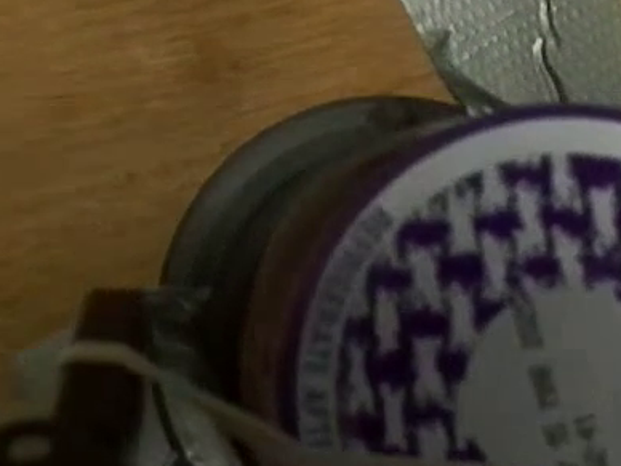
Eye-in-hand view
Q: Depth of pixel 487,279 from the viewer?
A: 5.8 inches
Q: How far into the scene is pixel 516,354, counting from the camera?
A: 5.8 inches
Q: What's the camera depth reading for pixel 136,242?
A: 10.5 inches
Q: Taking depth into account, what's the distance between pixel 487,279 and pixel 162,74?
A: 5.4 inches
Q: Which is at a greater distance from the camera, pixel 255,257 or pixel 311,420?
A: Pixel 255,257
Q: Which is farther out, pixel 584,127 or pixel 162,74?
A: Pixel 162,74
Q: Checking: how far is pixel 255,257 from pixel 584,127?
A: 4.5 inches
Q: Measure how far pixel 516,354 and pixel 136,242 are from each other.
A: 5.3 inches
